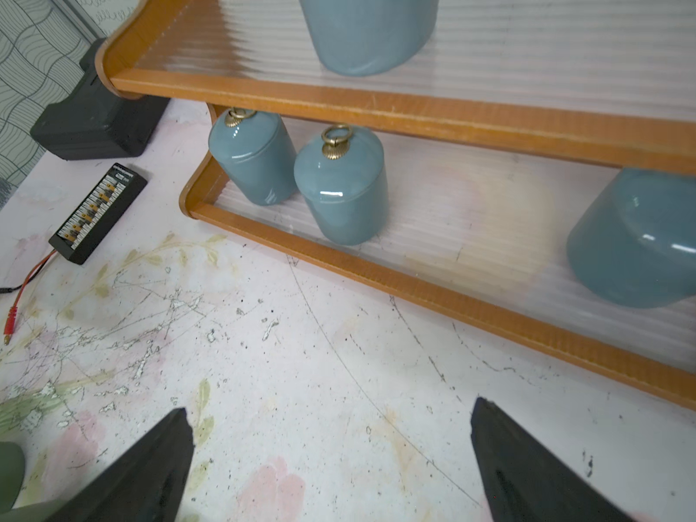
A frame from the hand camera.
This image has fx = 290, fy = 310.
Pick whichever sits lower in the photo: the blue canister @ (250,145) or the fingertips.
the fingertips

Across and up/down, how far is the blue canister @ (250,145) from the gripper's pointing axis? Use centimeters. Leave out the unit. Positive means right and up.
-7.4, 5.2

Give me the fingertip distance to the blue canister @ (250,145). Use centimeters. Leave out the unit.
23.5

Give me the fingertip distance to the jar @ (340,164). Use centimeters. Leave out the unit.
17.0

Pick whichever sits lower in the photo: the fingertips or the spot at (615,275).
the fingertips

